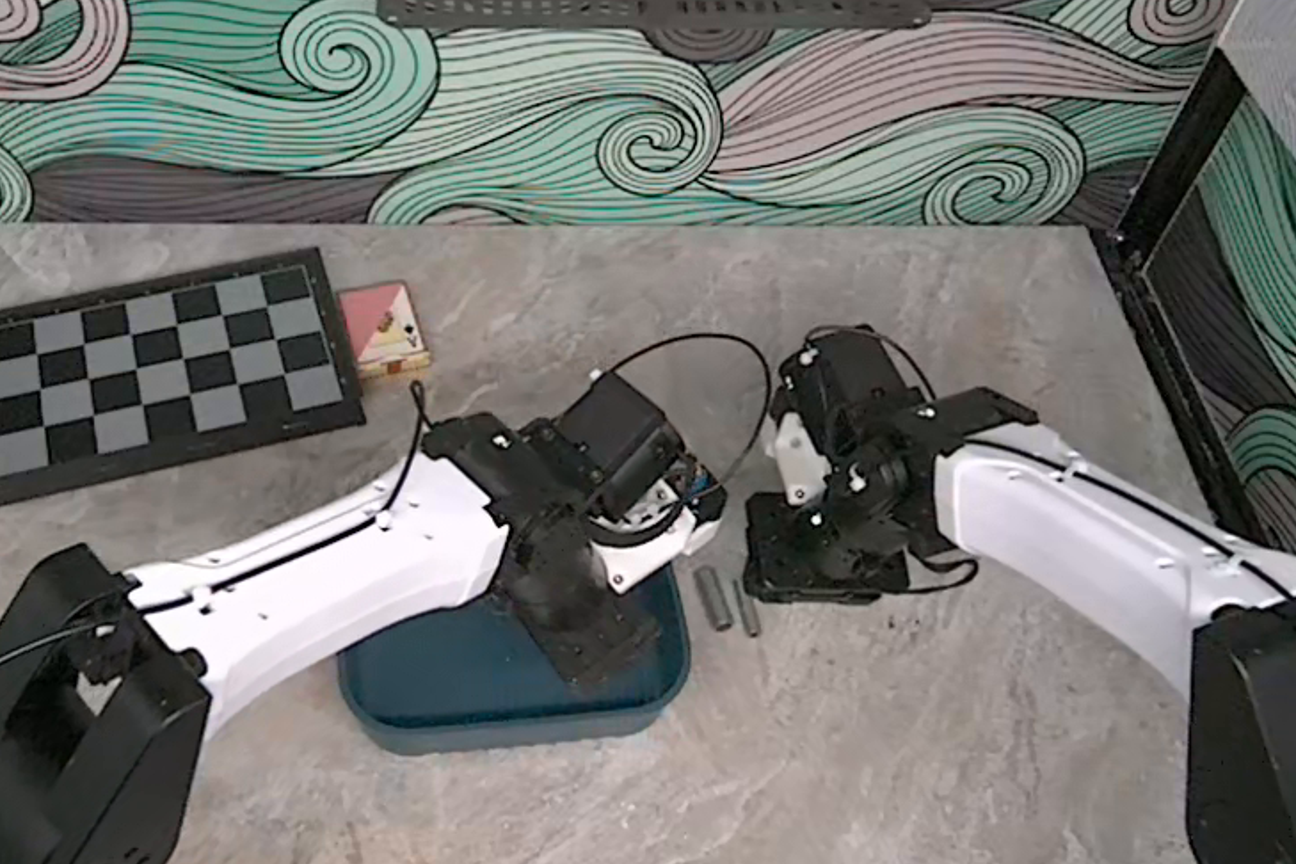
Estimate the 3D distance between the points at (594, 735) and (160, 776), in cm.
50.3
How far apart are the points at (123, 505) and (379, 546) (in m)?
0.542
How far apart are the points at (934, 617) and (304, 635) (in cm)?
62.0
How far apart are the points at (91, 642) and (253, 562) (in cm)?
7.3
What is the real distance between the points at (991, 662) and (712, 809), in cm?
24.6
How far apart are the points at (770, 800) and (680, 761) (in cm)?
6.6
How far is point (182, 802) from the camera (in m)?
0.500
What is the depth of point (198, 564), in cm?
52.8
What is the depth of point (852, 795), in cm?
89.3
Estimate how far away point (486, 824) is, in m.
0.880
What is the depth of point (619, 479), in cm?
70.5
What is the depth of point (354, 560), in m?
0.553
